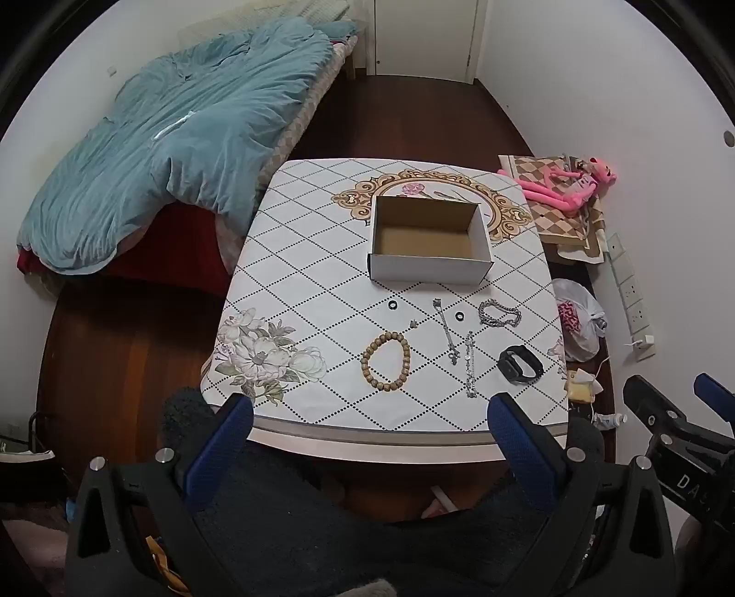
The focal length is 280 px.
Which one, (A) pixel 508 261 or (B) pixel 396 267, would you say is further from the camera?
(A) pixel 508 261

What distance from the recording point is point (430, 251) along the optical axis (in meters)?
0.466

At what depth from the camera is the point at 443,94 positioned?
1647 millimetres

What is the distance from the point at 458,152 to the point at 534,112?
55.1 cm

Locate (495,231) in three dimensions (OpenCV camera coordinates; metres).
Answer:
(0.243, -0.156, 0.489)

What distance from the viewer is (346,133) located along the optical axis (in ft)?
4.475

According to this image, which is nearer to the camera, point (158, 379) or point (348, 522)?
point (348, 522)

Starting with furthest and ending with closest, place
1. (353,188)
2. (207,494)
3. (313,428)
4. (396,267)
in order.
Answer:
(353,188)
(396,267)
(313,428)
(207,494)

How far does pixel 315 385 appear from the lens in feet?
1.246

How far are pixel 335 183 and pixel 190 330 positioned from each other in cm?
75.4

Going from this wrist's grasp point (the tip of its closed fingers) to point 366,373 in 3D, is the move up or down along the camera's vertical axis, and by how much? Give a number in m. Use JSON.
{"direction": "down", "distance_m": 0.050}

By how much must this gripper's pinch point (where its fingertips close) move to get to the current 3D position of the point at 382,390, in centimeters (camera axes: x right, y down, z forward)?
(1.8, 7.2, 24.6)

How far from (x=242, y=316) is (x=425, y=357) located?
0.292m

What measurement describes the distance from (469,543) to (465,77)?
2.883 m

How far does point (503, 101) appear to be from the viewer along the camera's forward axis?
138.7 cm

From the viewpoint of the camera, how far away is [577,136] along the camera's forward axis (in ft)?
2.542

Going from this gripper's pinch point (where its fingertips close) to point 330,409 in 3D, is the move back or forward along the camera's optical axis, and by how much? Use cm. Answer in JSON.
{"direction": "forward", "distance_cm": 23.6}

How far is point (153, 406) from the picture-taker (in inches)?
30.17

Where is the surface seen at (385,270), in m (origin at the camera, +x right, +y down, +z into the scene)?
(0.024, -0.062, 0.418)

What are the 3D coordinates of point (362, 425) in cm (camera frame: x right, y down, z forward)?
(-1.0, 15.2, 35.8)

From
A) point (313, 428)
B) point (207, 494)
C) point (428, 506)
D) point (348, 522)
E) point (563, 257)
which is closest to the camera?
point (207, 494)

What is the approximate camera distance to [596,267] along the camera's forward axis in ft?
2.676

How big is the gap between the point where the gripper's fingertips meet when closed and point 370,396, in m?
0.256

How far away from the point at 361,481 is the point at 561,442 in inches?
21.80

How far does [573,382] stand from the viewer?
701 millimetres

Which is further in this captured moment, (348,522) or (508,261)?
(508,261)

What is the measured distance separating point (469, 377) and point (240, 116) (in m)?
0.667
